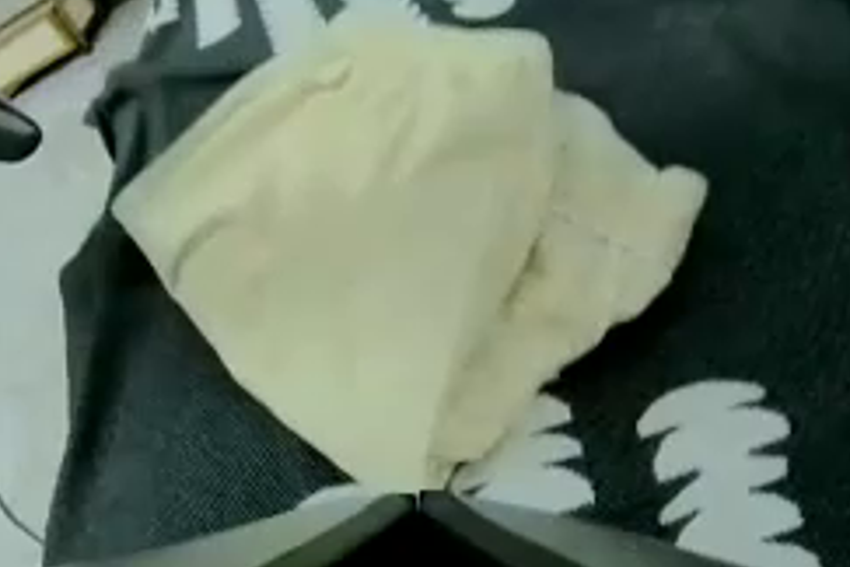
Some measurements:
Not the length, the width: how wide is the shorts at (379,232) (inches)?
Close to 7.3 in.

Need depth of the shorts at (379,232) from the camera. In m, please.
Around 0.219 m.

